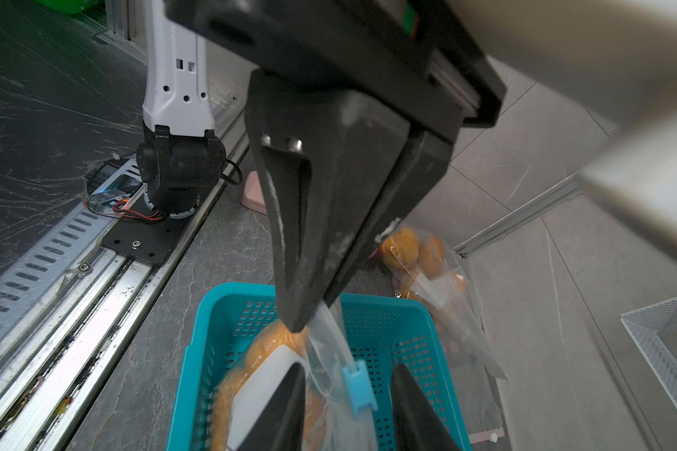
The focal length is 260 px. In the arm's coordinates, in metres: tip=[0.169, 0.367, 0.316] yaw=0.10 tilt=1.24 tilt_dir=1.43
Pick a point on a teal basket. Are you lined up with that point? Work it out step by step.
Teal basket: at (389, 327)
Where the gripper would land if it went straight down: (354, 374)
Gap right in the image: about 0.246 m
Gap up in the image: about 0.142 m
Image right, in the arm's axes = (cos(yaw), sin(yaw)) = (cos(0.10), sin(0.10)) = (0.995, 0.100)
Image up, in the arm's axes = (-sin(yaw), cos(yaw)) = (-0.100, 0.995)
Move = gap right * image right + gap up * image up = 0.246 * (0.995, 0.100) + 0.142 * (-0.100, 0.995) = (0.231, 0.166) m
Goal = tip + move = (0.169, 0.367) + (0.231, 0.166) = (0.400, 0.533) m
Length of the move = sqrt(0.231^2 + 0.166^2) = 0.284 m
Lined up (within 0.02 m)? 0.284 >= 0.02, so no
